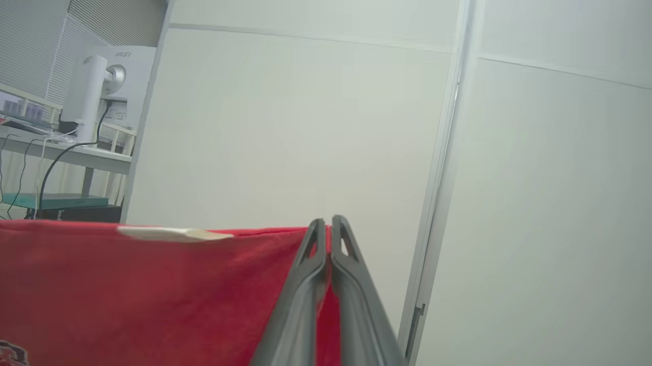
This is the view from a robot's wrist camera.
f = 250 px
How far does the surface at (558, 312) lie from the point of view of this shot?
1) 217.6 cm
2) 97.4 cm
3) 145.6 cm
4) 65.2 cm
4
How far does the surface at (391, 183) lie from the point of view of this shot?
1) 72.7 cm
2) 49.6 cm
1
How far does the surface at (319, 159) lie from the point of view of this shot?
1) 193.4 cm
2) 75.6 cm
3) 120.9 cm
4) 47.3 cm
2
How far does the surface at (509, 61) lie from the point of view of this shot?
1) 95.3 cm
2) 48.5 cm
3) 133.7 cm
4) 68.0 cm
4
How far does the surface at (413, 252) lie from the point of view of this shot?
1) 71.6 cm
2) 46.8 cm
1
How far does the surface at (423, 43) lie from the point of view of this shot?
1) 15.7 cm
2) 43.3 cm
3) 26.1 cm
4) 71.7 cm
4
